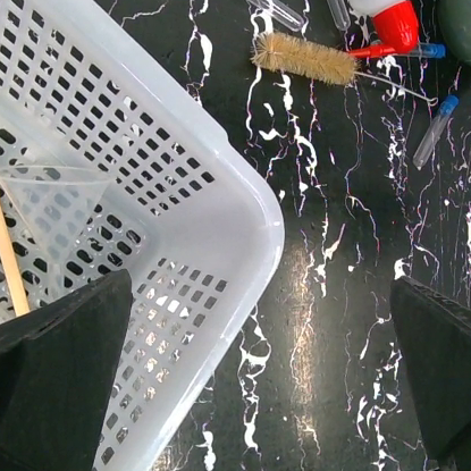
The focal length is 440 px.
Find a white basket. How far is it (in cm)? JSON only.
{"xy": [60, 86], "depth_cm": 22.7}
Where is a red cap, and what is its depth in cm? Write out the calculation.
Location: (396, 24)
Endpoints: (389, 8), (410, 50)
Size in pixels = √((410 − 389)² + (50 − 8)²) = 47 px
Real size ≈ 3.9 cm
Distance from the camera = focal length × real size / size in pixels = 440 × 3.9 / 47 = 36.5 cm
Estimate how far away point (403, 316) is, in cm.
13.8
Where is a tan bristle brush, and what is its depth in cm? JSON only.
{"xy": [280, 52], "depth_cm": 33.7}
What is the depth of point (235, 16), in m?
0.340
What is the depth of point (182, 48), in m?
0.319
